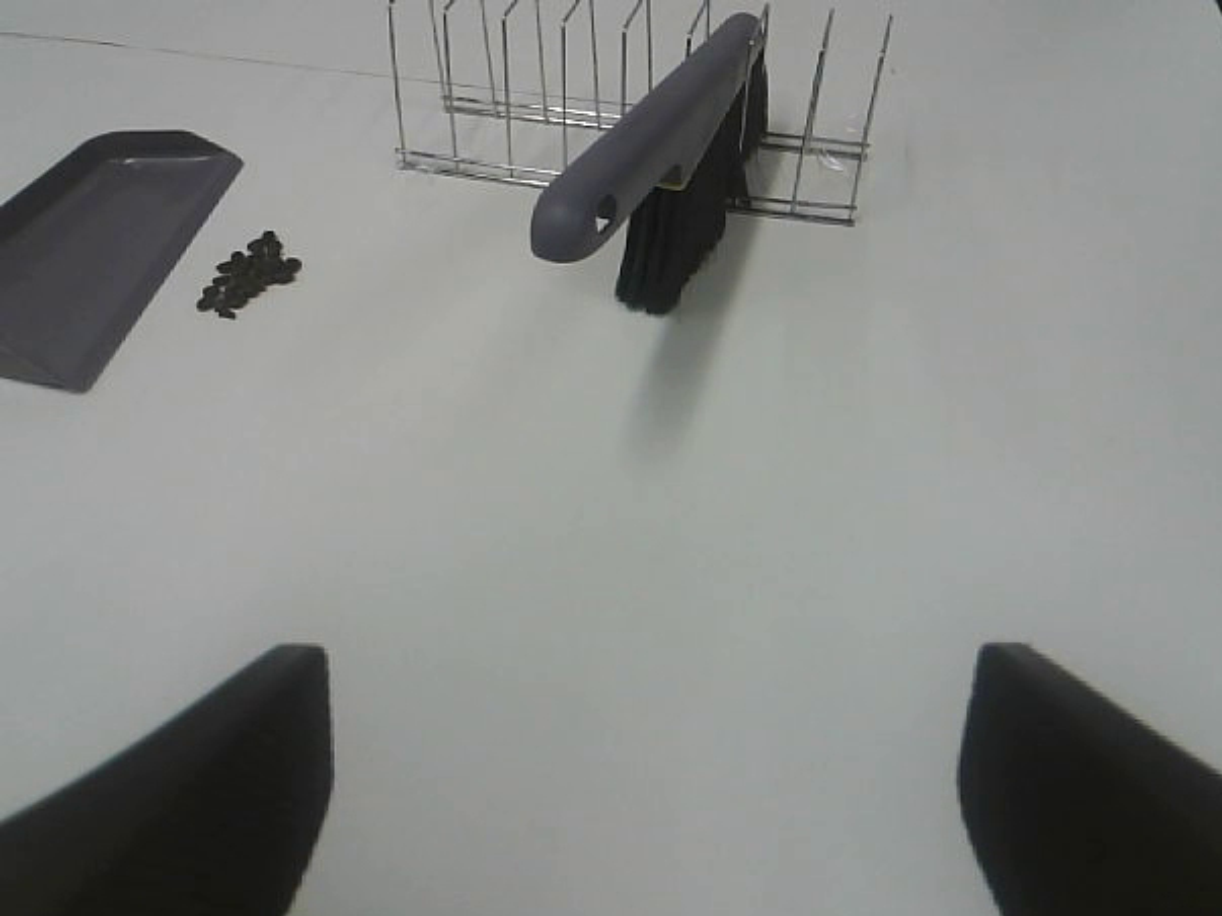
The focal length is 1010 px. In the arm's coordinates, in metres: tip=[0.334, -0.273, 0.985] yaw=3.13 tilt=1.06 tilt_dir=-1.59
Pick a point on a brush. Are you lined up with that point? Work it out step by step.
Brush: pixel (663, 171)
Going straight down, the gripper lands: below the picture
Error right in the picture ≈ 0.017 m
Error up in the picture ≈ 0.354 m
Picture right, in the arm's axes = (cos(yaw), sin(yaw)) = (cos(3.13), sin(3.13)) = (-1.000, 0.012)
Picture up, in the arm's axes = (-sin(yaw), cos(yaw)) = (-0.012, -1.000)
Move = error right · picture right + error up · picture up = 0.017 · (-1.000, 0.012) + 0.354 · (-0.012, -1.000) = (-0.021, -0.354) m
New position = tip + move = (0.334, -0.273) + (-0.021, -0.354) = (0.313, -0.627) m
Distance to move = √((-0.021)² + (-0.354)²) = 0.355 m
Lined up (within 0.02 m)? 0.355 ≥ 0.02, so no
